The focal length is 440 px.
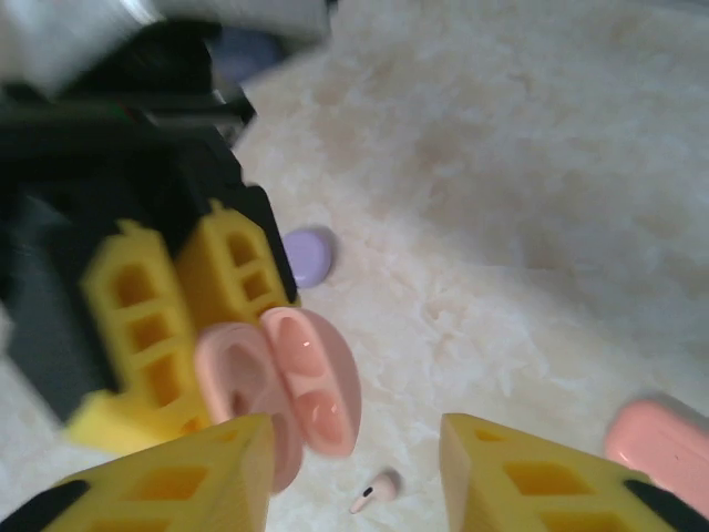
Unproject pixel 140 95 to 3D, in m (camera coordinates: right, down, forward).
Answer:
(-0.058, -0.047, 0.116)

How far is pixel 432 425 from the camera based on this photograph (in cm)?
28.7

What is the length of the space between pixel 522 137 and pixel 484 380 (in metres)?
0.199

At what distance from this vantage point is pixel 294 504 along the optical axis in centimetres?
29.0

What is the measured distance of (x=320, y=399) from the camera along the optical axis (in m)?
0.121

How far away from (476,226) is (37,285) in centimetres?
29.4

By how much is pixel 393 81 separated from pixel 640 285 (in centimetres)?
27.6

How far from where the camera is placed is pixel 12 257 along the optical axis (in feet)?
0.320

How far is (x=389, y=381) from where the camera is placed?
0.306m

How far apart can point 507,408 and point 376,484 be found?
0.319 ft

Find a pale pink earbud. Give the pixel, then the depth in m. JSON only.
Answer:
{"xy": [378, 489], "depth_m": 0.275}

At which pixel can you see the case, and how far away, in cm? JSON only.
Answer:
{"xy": [271, 387], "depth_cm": 11.8}

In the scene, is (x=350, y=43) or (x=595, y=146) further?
(x=350, y=43)

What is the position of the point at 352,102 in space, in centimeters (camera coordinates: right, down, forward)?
(-0.2, -16.2, 41.8)

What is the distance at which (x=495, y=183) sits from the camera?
344 mm

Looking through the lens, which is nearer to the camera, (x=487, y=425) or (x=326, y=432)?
(x=487, y=425)

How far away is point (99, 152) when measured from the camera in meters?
0.099

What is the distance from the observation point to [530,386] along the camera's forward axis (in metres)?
0.280

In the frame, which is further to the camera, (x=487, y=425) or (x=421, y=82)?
(x=421, y=82)
